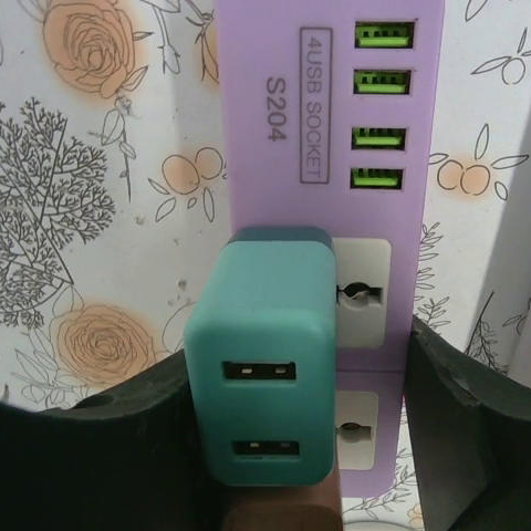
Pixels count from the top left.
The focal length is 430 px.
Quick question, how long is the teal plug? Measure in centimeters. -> Approx. 5.5 centimeters.
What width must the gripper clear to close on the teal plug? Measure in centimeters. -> Approx. 2.6 centimeters.
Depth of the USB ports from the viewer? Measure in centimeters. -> Approx. 9.6 centimeters.
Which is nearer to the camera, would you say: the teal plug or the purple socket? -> The teal plug.
